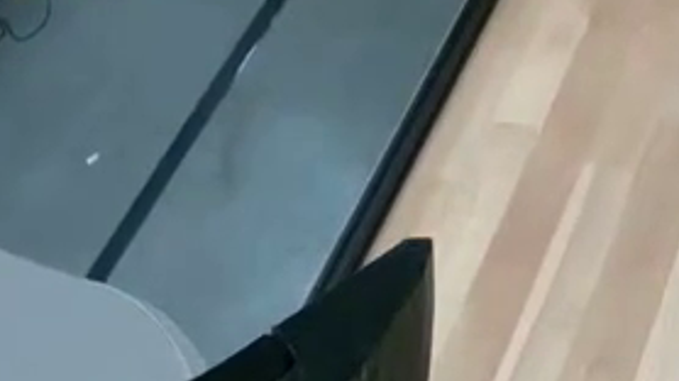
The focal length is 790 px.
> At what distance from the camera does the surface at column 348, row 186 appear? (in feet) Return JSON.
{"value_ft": 6.1}
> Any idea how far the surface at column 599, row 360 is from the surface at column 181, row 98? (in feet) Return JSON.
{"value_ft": 6.1}
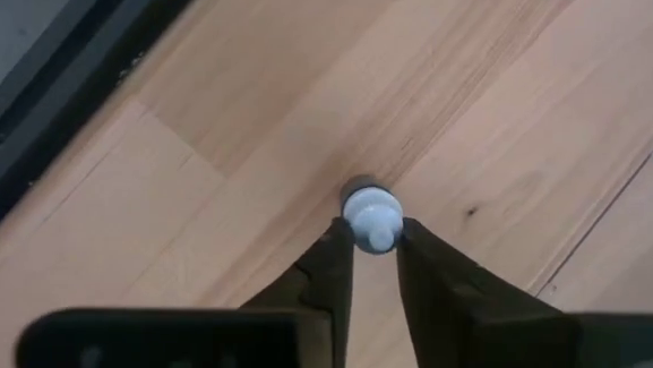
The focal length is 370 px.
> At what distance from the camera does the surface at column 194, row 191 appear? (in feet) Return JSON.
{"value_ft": 0.4}
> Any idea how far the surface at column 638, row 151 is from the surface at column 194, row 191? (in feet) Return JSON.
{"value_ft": 0.5}
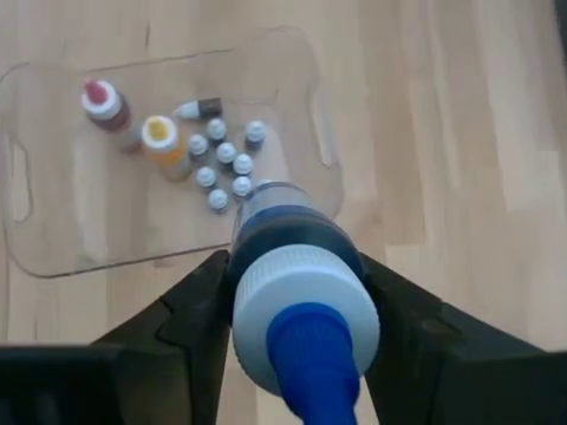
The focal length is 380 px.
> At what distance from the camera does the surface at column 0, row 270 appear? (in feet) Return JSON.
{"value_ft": 1.2}
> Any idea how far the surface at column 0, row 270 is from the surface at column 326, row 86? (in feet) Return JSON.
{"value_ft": 1.2}
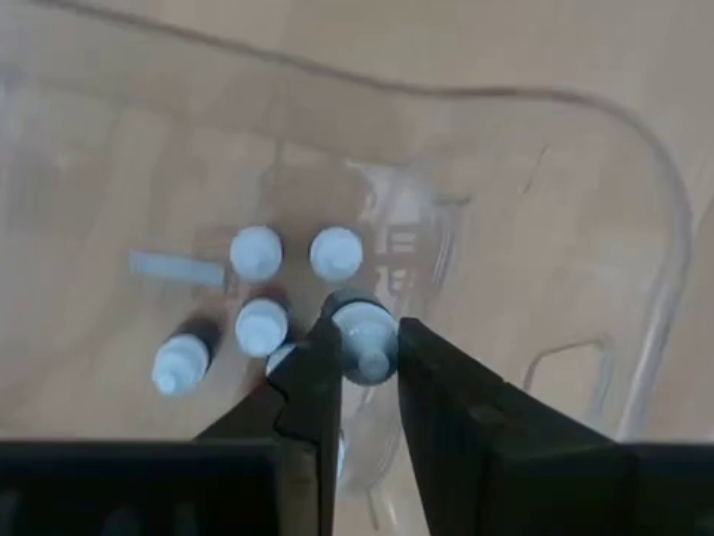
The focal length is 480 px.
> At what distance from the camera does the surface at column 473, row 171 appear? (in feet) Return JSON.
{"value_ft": 0.6}
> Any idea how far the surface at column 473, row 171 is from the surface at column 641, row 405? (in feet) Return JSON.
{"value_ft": 0.4}
